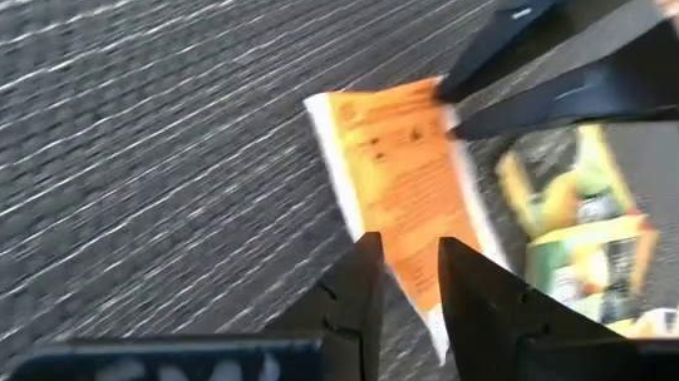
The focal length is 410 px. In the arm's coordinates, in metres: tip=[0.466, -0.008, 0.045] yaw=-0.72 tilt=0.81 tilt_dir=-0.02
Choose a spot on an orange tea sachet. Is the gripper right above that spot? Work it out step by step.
Orange tea sachet: pixel (394, 173)
Going straight down, the gripper lands at: (363, 250)
Offset right in the picture ≈ 0.009 m
Offset up in the picture ≈ 0.025 m
Picture right, in the arm's axes = (cos(yaw), sin(yaw)) = (cos(-0.72), sin(-0.72)) = (0.752, -0.659)
Picture up, in the arm's axes = (-sin(yaw), cos(yaw)) = (0.659, 0.752)
Move = offset right * picture right + offset up * picture up = 0.009 * (0.752, -0.659) + 0.025 * (0.659, 0.752) = (0.023, 0.013) m
Target = tip + move = (0.466, -0.008) + (0.023, 0.013) = (0.489, 0.005) m
Distance to move = sqrt(0.023^2 + 0.013^2) = 0.026 m
Lined up (within 0.02 m)? 0.026 >= 0.02, so no
